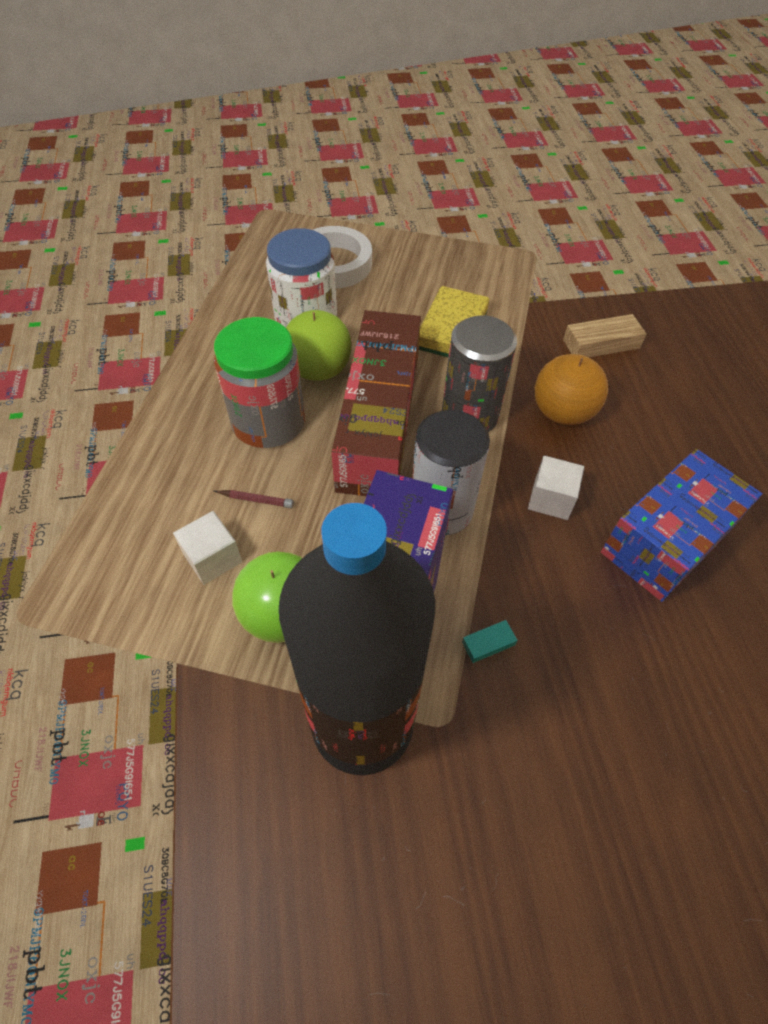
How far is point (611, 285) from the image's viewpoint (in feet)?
6.487

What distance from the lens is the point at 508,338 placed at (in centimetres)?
64.8

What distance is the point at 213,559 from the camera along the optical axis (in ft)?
1.986

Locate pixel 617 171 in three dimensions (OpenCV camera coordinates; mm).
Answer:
(839, -1223, 2333)

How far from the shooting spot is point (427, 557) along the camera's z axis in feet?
1.529

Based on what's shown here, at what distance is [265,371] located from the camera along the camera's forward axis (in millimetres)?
627

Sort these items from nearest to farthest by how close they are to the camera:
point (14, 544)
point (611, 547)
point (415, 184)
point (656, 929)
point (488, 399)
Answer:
point (656, 929) < point (611, 547) < point (488, 399) < point (14, 544) < point (415, 184)

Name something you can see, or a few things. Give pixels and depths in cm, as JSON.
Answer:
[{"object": "can", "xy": [452, 460], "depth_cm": 56.2}, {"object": "block", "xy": [556, 487], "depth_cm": 64.7}]

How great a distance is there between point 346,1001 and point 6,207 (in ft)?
8.184

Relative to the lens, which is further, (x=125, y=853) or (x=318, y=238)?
(x=125, y=853)

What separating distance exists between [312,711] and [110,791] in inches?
36.99

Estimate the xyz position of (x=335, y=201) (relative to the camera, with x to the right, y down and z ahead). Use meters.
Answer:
(-0.164, -1.053, 2.202)

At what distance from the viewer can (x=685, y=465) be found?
0.636m

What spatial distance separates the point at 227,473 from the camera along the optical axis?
702 millimetres

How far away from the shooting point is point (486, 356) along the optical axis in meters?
0.635

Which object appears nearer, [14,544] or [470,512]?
[470,512]

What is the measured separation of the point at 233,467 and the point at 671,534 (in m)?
0.446

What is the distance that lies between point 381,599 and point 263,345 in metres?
0.398
